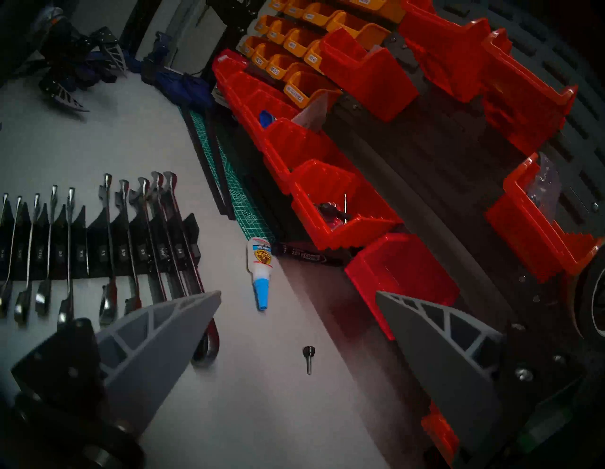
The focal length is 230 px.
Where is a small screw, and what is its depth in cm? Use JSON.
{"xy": [308, 355], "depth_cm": 27.1}
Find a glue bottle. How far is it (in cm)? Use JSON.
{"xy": [260, 272], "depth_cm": 29.9}
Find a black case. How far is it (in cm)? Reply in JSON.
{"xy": [81, 249], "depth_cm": 17.1}
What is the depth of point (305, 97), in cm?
43.8
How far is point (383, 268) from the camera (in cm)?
36.3
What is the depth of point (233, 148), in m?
0.525
